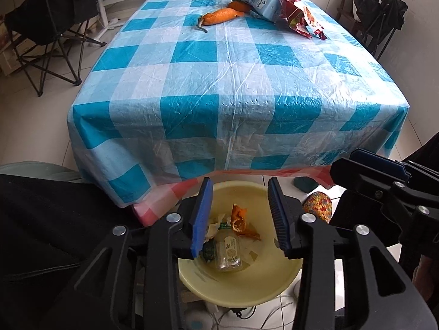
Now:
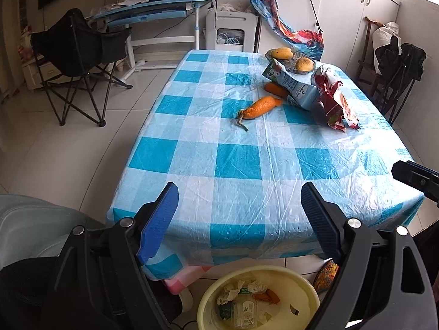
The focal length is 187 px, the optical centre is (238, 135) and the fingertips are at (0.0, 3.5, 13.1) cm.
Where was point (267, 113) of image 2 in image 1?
[229, 21]
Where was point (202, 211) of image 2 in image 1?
[154, 88]
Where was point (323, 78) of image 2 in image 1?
out of view
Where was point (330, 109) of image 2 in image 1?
[291, 13]
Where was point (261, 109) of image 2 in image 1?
[221, 15]
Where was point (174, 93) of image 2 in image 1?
[140, 17]
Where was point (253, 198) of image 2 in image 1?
[207, 74]
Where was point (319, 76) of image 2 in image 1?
out of view
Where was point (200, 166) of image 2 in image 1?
[157, 58]
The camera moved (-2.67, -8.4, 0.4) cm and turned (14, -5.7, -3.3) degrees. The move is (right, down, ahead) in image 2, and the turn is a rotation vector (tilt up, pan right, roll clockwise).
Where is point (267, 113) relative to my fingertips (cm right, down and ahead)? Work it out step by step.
Match in image 1: (229, 21)
Lens distortion: too large to triangulate
Depth: about 31.0 cm
Right of the camera = (x - centre x) * depth / focal length = (267 - 238) * 31.0 / 187 = 4.8 cm
Down from the camera = (y - centre y) * depth / focal length = (113 - 135) * 31.0 / 187 = -3.6 cm
From the fingertips = (right, down, depth) - fingertips = (4.8, -3.6, 31.0) - (0.0, 3.5, 13.1) = (4.8, -7.1, 17.9) cm
Between the fingers? no
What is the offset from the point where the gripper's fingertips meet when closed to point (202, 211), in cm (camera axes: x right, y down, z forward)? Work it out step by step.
Match in image 1: (154, 88)
Lens distortion: too large to triangulate
Depth: about 17.4 cm
Right of the camera: about -3.6 cm
Down from the camera: about 7.6 cm
From the fingertips = (right, down, depth) - fingertips = (-3.6, 7.6, 17.4) - (0.0, 3.5, 13.1) = (-3.6, 4.1, 4.3) cm
Between the fingers? no
